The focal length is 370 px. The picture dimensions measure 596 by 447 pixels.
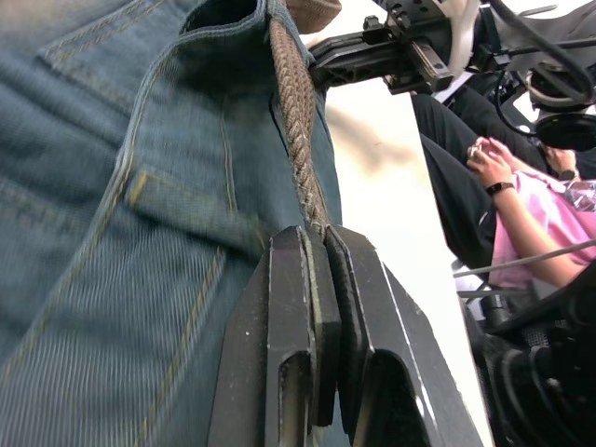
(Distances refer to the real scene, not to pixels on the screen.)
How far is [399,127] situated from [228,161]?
180 mm

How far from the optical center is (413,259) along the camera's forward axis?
222 mm

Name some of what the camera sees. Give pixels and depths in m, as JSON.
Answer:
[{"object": "braided belt", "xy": [295, 129], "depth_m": 0.102}]

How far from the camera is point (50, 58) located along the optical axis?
5.93 inches

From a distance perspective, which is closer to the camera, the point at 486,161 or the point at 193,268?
the point at 193,268

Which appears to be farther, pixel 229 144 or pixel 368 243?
pixel 229 144

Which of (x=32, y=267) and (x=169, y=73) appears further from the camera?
(x=169, y=73)

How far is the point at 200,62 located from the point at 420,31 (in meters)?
0.157

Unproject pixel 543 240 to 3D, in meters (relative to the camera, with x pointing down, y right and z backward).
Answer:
(0.048, 0.601, -0.874)

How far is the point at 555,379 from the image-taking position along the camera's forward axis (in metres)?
0.300

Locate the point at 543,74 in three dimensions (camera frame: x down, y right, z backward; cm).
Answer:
(-11.7, 19.8, -28.7)

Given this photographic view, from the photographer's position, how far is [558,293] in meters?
0.356

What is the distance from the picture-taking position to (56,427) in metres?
0.090

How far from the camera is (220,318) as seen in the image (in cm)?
12.2

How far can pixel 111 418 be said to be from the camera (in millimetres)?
96

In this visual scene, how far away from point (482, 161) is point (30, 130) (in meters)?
1.079

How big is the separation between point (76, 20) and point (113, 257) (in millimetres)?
127

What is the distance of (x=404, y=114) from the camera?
316 millimetres
